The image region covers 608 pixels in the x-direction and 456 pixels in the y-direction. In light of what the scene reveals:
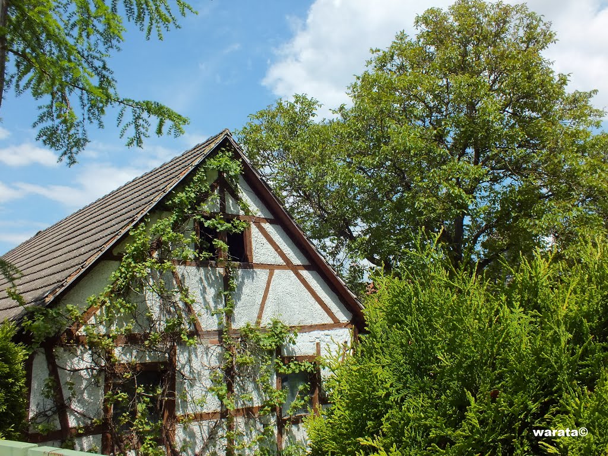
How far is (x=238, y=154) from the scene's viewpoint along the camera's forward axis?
859cm

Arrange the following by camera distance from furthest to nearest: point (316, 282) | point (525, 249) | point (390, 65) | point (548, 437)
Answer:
point (390, 65) > point (525, 249) > point (316, 282) > point (548, 437)

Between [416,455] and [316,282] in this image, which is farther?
[316,282]

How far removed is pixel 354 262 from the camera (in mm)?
17812

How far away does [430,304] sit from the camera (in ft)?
15.3

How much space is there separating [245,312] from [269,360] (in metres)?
0.91

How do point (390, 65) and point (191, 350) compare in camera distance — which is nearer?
point (191, 350)

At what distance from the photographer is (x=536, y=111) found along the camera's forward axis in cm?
1509

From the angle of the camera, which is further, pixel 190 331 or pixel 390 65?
pixel 390 65

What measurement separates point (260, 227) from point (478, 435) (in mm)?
5693

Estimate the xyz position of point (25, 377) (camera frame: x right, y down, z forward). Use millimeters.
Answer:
(-3224, 1738, 5453)

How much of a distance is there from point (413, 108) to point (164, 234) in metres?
11.1

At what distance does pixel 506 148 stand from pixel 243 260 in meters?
10.5

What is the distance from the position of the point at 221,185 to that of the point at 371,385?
4.92 metres

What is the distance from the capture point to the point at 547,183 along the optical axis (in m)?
14.6

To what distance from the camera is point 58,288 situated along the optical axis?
5.90 meters

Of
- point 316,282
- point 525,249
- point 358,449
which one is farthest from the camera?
point 525,249

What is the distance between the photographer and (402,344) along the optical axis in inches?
183

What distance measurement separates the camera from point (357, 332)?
9.33m

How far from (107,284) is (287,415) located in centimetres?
381

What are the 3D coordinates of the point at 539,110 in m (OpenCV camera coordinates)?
(7.50, -3.73, 14.98)

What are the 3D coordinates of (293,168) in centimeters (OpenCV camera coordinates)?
(-43, -231, 1839)

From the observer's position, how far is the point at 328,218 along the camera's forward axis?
706 inches
